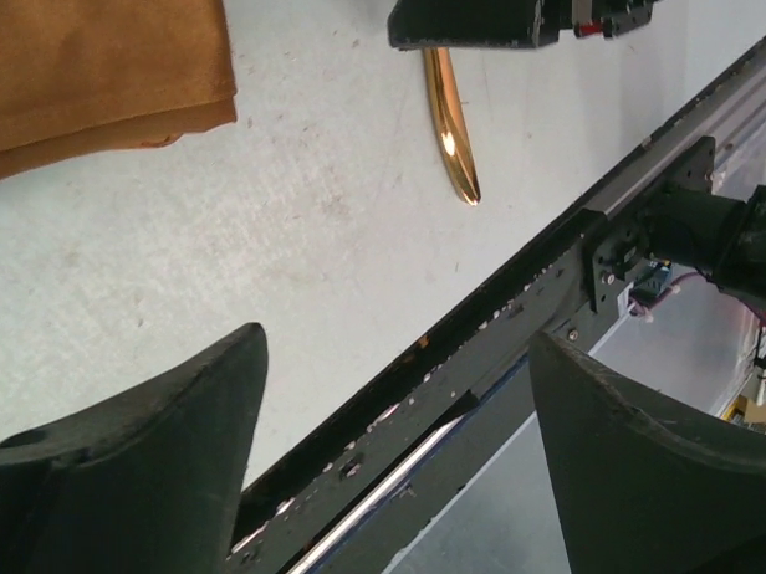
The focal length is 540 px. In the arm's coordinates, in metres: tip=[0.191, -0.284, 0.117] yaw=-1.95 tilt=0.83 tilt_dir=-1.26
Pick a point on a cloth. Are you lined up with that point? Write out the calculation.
Cloth: pixel (76, 65)
Where the gripper would land if lowered vertically: (232, 246)
Offset right in the image ≈ -0.047 m
Offset up in the image ≈ 0.073 m
Image right, in the arm's axes = (cos(yaw), sin(yaw)) = (cos(-1.95), sin(-1.95)) = (-0.370, -0.929)
Image up, in the arm's axes = (-sin(yaw), cos(yaw)) = (0.929, -0.370)
Move = offset right × image right + offset up × image up = -0.047 × (-0.370, -0.929) + 0.073 × (0.929, -0.370) = (0.085, 0.017) m
New position = tip + move = (0.191, -0.284) + (0.085, 0.017) = (0.276, -0.267) m
Length of the move = √(0.085² + 0.017²) = 0.087 m
Lined up (within 0.02 m)? 0.087 ≥ 0.02, so no
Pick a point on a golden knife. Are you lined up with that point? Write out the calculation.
Golden knife: pixel (445, 108)
Where the gripper would land if lowered vertically: (232, 246)
Offset right in the image ≈ 0.120 m
Offset up in the image ≈ 0.049 m
Image right, in the arm's axes = (cos(yaw), sin(yaw)) = (cos(-1.95), sin(-1.95)) = (-0.370, -0.929)
Image up, in the arm's axes = (-sin(yaw), cos(yaw)) = (0.929, -0.370)
Move = offset right × image right + offset up × image up = 0.120 × (-0.370, -0.929) + 0.049 × (0.929, -0.370) = (0.001, -0.130) m
New position = tip + move = (0.191, -0.284) + (0.001, -0.130) = (0.192, -0.414) m
Length of the move = √(0.001² + (-0.130)²) = 0.130 m
Lined up (within 0.02 m)? 0.130 ≥ 0.02, so no
